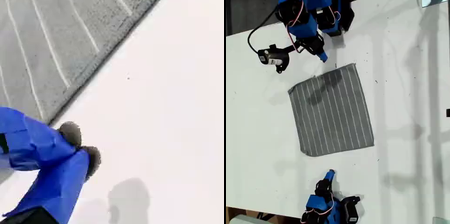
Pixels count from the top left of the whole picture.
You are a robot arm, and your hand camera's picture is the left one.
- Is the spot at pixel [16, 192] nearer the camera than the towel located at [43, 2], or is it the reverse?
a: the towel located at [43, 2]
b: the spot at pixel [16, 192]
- b
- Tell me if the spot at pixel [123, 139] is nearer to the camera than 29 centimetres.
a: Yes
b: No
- a
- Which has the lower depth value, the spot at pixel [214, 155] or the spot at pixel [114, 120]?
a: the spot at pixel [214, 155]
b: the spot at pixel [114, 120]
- a
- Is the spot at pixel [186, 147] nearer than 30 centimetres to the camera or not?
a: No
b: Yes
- b
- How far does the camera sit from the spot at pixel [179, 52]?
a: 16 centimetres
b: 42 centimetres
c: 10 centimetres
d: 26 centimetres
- a
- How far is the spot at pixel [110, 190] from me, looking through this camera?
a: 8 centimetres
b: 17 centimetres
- b
